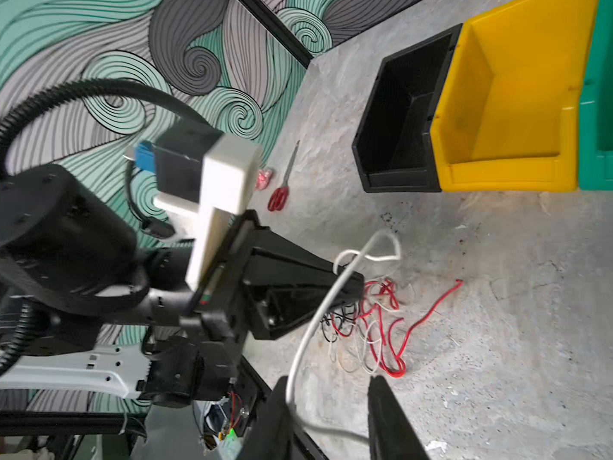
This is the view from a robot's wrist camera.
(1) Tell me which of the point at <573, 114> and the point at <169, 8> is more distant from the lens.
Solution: point at <169, 8>
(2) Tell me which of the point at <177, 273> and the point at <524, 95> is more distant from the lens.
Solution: point at <524, 95>
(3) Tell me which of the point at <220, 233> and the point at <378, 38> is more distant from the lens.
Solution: point at <378, 38>
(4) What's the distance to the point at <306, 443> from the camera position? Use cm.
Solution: 36.9
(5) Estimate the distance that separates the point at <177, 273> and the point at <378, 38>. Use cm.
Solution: 62.0
